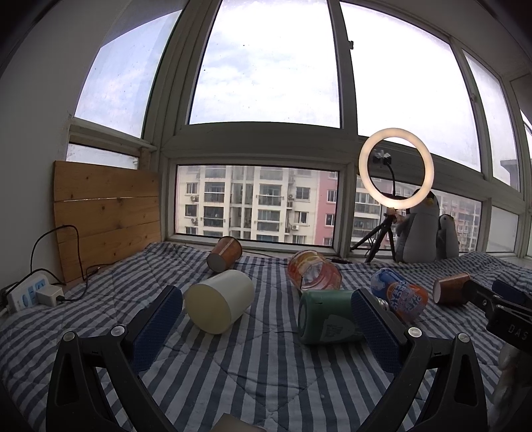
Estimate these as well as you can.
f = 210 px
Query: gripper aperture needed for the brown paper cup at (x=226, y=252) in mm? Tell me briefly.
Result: That'd be about 61mm.
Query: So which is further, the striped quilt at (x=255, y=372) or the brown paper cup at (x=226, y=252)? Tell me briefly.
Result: The brown paper cup.
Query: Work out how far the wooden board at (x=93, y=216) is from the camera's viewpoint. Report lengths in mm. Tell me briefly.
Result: That's 389mm.
